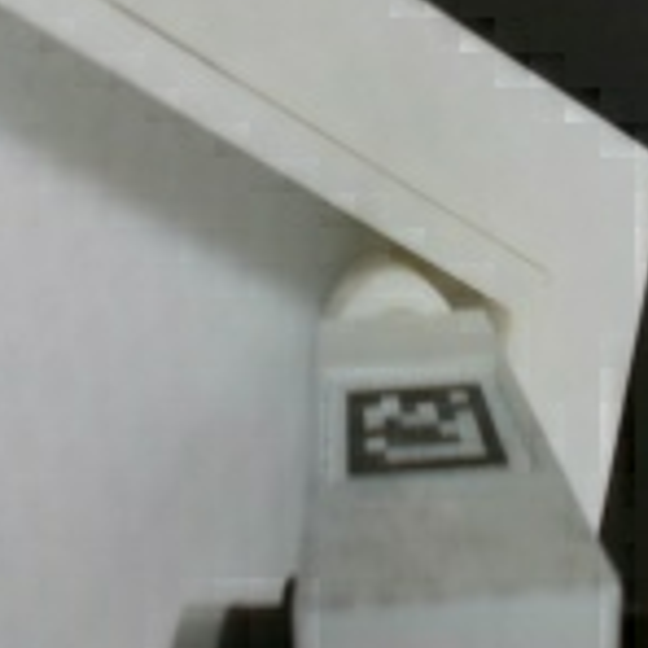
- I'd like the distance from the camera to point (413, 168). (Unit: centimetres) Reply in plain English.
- It's 13.5 cm away.
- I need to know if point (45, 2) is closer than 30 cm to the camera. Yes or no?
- yes
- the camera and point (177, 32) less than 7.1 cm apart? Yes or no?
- no
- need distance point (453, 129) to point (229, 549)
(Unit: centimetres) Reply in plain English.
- That's roughly 7.7 cm.
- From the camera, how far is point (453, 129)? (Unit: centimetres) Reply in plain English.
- Somewhere near 13.5 cm.
